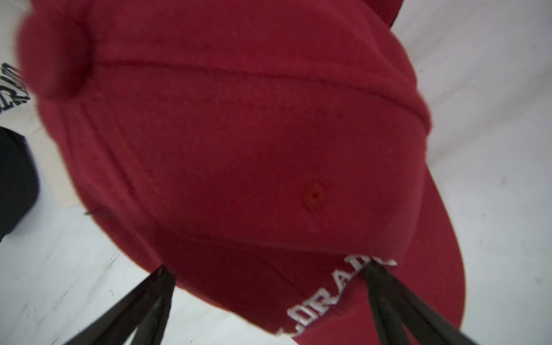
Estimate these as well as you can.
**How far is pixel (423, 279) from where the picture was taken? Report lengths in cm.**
13.7 cm

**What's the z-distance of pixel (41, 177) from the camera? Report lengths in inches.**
9.9 in

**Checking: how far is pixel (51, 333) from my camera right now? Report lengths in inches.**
10.9 in

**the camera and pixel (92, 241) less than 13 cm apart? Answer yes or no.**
no

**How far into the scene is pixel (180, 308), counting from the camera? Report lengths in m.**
0.208 m

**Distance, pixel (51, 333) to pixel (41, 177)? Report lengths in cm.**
21.2 cm

